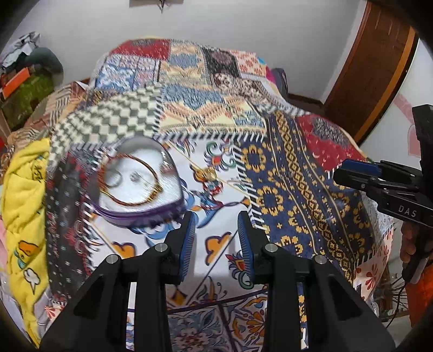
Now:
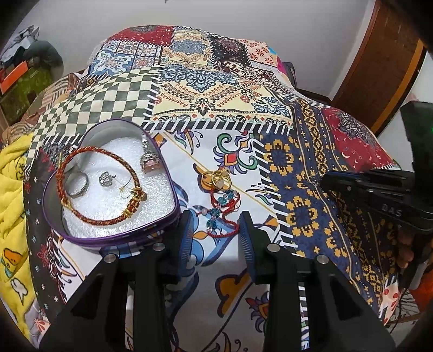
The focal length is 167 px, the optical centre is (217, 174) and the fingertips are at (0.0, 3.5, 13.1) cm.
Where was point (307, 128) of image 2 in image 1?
[279, 135]
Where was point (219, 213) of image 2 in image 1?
[209, 195]
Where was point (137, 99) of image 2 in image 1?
[146, 116]
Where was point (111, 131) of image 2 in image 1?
[136, 144]
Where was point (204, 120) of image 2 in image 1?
[197, 132]
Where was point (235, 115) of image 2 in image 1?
[219, 128]
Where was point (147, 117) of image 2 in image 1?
[155, 131]
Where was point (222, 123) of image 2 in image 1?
[210, 135]
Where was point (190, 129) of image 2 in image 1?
[187, 139]
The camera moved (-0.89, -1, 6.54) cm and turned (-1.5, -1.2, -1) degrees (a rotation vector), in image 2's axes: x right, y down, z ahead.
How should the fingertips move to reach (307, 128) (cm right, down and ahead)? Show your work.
In image 1: (279, 135)
Lens distortion: too large to triangulate
Depth ~ 20.1 cm
Right of the camera ~ 12.5 cm
Down from the camera ~ -6.3 cm
Offset = (right, down, depth) - fingertips = (12.5, -6.3, 20.1) - (0.0, 3.5, 13.1) = (12.5, -9.8, 7.0) cm
Would closing now pinch that exact spot? no
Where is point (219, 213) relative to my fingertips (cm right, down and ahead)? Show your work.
In image 1: (209, 195)
Lens distortion: small
Corrected for the turn = (209, 195) rotated by (1.5, 1.2, 1) degrees = (212, 190)
Parallax in y = 190 - 213 = -23 px
Pixels from centre = 190 - 174 = 16 px
Depth = (focal length * move down - pixels from centre * move ahead) / parallax = (167 * (-1) - 16 * 6.54) / (-23) = (-167 - 104.64) / (-23) = -271.64 / (-23) = 11.8 cm
Right of the camera = (x - centre x) * depth / focal length = (219 - 217) * 11.8 / 167 = 0.1 cm
Down from the camera = (y - centre y) * depth / focal length = (213 - 174) * 11.8 / 167 = 2.8 cm
Offset = (right, down, depth) - fingertips = (0.1, 2.8, 11.8) - (0.0, 3.5, 13.1) = (0.1, -0.7, -1.3) cm
Would closing now pinch that exact spot? yes
